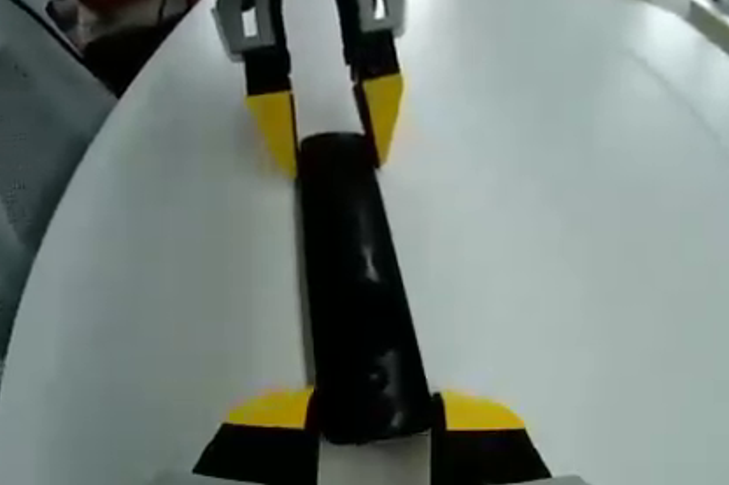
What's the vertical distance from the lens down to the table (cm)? 13.9
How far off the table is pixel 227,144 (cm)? 0.0
